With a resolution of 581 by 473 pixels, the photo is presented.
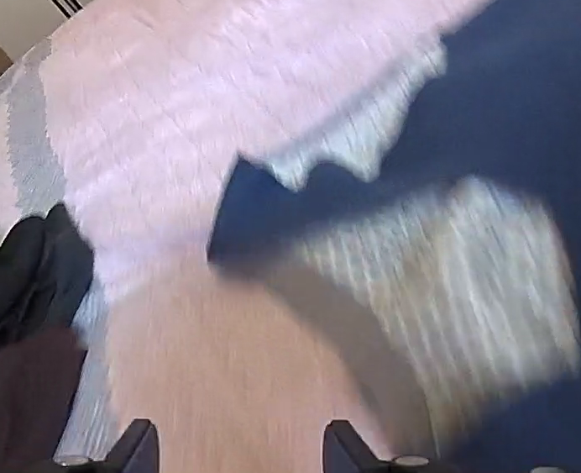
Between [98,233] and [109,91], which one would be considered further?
[109,91]

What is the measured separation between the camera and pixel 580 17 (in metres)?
0.349

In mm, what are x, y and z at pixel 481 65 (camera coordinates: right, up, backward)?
(121, 108, -372)

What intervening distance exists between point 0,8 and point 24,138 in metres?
1.228

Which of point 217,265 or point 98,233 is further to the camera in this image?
point 98,233

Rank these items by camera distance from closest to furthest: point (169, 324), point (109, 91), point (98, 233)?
point (169, 324) → point (98, 233) → point (109, 91)

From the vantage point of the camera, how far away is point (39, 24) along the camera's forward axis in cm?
170.7

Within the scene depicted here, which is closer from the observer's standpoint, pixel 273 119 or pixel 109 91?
pixel 273 119

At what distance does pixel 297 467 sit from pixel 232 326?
3.91 inches

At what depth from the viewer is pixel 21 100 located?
0.820 metres

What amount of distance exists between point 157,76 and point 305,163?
317mm

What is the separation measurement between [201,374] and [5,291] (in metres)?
0.152

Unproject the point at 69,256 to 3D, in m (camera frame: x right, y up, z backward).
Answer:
(-0.154, -0.013, -0.417)

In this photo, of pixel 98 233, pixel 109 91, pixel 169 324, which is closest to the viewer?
pixel 169 324

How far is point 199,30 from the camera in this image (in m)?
0.706

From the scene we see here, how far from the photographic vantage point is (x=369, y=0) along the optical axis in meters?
0.549

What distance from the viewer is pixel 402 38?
46.1 centimetres

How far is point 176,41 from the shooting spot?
0.714m

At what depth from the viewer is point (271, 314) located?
12.66 inches

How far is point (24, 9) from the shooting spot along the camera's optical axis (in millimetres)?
1667

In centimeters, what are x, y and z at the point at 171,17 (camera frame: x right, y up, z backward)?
(-15.8, 30.2, -81.1)

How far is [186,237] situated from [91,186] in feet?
0.531

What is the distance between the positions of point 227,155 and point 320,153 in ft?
0.281
